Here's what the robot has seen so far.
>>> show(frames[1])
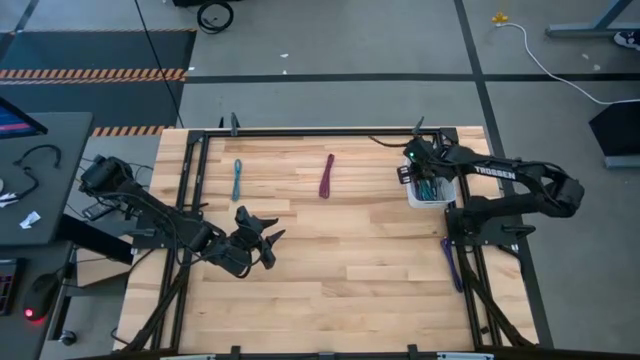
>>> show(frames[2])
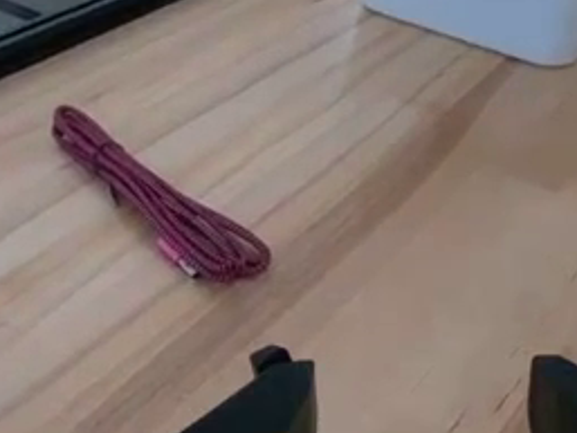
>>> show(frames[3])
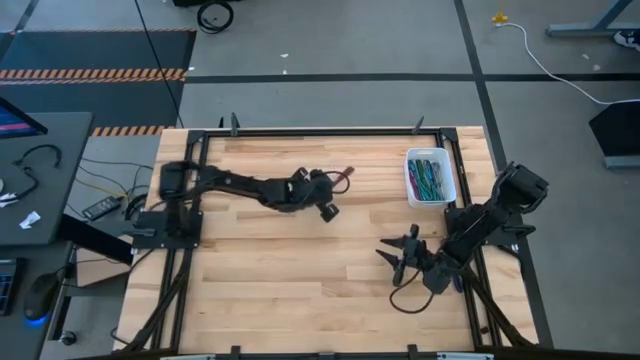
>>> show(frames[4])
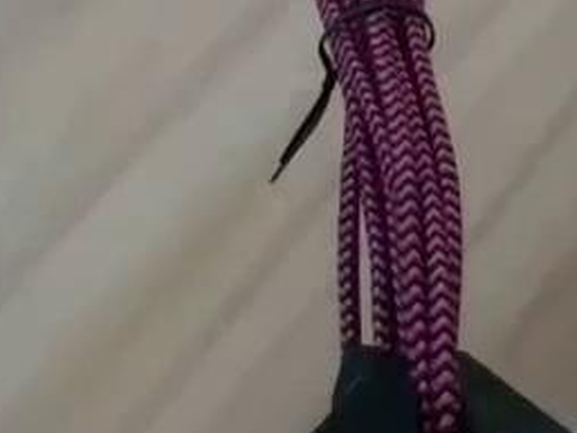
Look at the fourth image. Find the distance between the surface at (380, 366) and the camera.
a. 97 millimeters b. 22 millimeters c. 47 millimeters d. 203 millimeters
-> a
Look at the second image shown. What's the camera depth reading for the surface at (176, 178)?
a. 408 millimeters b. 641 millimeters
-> a
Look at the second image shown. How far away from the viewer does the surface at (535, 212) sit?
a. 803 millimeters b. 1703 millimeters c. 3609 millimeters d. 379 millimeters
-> d
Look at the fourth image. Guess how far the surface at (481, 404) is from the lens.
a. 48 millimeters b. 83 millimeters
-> b
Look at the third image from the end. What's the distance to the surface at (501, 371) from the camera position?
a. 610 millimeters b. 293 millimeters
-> b
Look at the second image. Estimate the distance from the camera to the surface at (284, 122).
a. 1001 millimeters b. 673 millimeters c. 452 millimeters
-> c
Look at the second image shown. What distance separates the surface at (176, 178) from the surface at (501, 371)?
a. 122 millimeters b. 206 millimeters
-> b
